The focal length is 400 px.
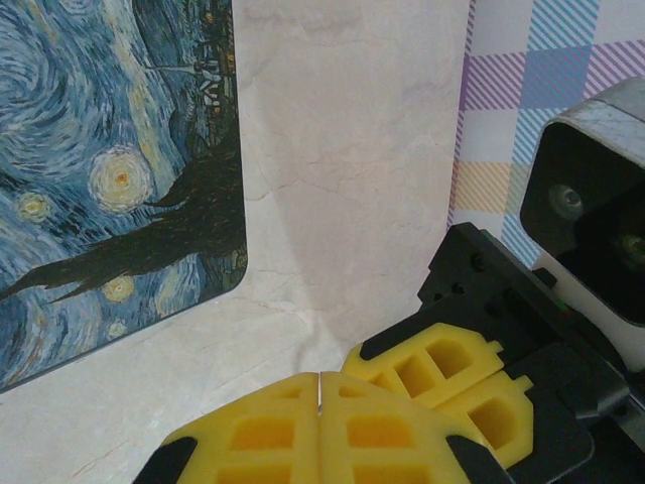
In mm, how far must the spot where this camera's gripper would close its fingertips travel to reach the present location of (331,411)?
23

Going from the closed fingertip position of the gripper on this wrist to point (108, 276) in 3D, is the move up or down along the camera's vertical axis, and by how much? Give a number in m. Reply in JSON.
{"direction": "up", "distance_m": 0.023}

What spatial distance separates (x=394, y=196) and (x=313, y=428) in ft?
1.485

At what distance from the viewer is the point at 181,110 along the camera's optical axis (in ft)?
0.512

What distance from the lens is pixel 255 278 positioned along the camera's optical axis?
31.7cm

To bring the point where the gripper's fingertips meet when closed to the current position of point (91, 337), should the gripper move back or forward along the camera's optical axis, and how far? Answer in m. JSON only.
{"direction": "forward", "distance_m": 0.049}

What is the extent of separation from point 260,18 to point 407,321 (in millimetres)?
251

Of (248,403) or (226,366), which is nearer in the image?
(248,403)

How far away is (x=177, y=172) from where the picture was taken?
15.9 cm

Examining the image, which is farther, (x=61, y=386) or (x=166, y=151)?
(x=61, y=386)

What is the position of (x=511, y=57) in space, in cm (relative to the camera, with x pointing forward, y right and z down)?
(63.6, 31.6, -30.1)

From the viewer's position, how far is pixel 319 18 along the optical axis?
328 millimetres

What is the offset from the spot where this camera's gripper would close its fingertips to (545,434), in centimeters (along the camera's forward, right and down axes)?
(0.2, 5.5, 1.1)

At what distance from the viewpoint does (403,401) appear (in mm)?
73

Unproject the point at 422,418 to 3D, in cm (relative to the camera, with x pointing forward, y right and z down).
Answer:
(6.7, 1.8, 3.0)

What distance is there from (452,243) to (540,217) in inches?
1.54

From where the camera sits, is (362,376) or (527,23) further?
(527,23)

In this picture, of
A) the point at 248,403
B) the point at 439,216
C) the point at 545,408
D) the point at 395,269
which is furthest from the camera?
the point at 439,216

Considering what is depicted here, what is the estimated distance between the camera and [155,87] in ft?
0.477

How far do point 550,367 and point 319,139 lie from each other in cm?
28.7

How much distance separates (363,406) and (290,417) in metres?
0.013

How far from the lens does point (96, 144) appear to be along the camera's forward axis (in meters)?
0.132

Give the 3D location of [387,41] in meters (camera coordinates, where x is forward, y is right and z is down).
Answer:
(0.423, 0.076, -0.217)

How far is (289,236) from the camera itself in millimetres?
344

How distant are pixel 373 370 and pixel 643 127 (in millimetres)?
83

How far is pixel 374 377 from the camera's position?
0.110 meters

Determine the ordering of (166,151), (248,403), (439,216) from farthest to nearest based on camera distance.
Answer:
(439,216) → (166,151) → (248,403)
